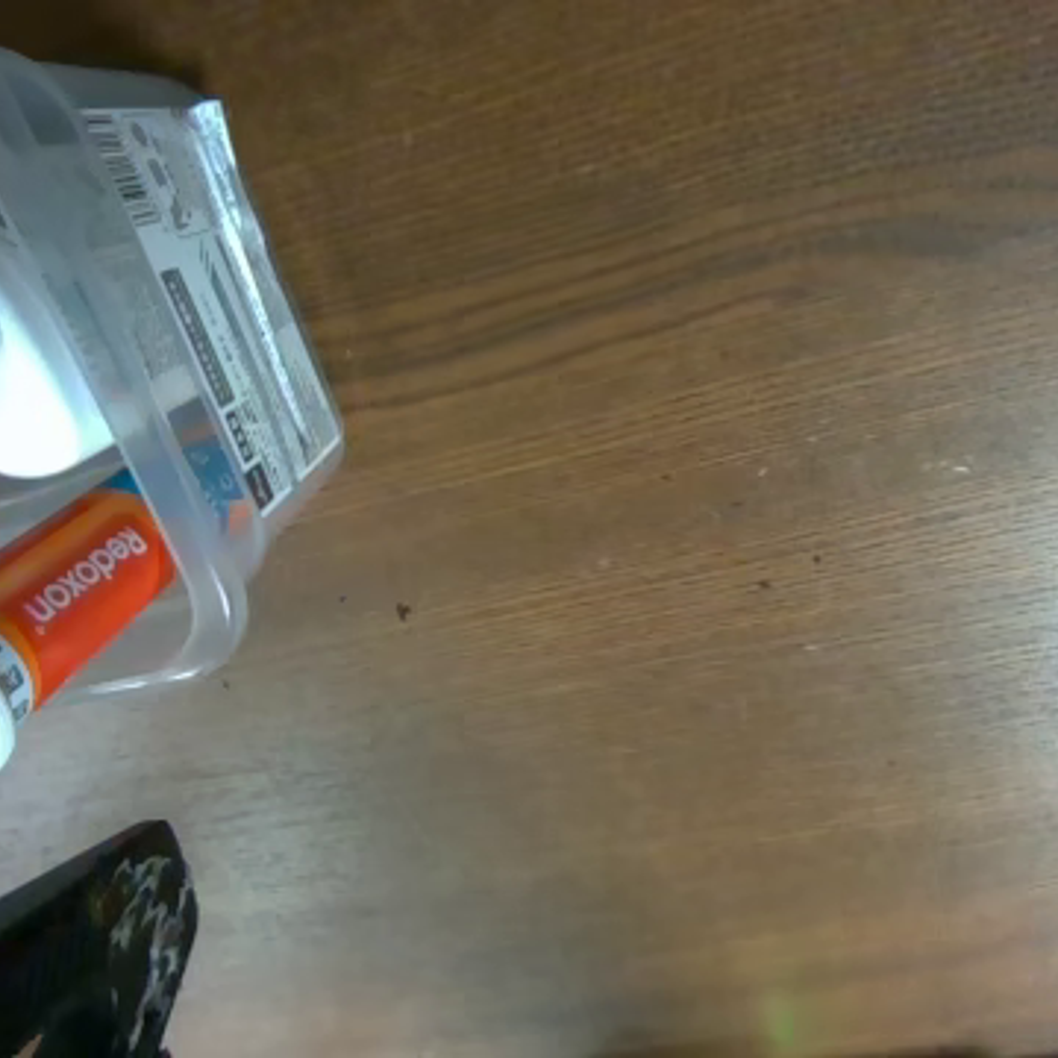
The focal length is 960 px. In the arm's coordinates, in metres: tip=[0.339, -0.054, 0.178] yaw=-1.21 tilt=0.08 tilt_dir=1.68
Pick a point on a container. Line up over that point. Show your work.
Container: pixel (10, 327)
Going straight down, the gripper lands at: (701, 384)
Offset right in the image: about -0.123 m
Offset up in the image: about 0.035 m
Image right, in the arm's axes = (cos(yaw), sin(yaw)) = (cos(-1.21), sin(-1.21)) = (0.353, -0.936)
Image up, in the arm's axes = (-sin(yaw), cos(yaw)) = (0.936, 0.353)
Move = offset right * image right + offset up * image up = -0.123 * (0.353, -0.936) + 0.035 * (0.936, 0.353) = (-0.011, 0.127) m
Target = tip + move = (0.339, -0.054) + (-0.011, 0.127) = (0.328, 0.073) m
Distance to move = sqrt((-0.011)^2 + 0.127^2) = 0.127 m
Already lined up (within 0.02 m)? 0.127 >= 0.02, so no
